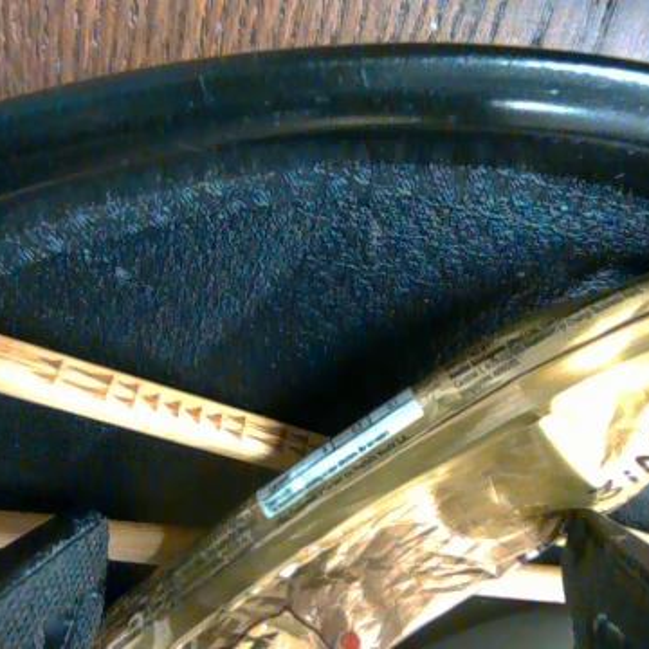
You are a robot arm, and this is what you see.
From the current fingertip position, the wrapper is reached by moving 1 in right, 1 in up and 0 in back.
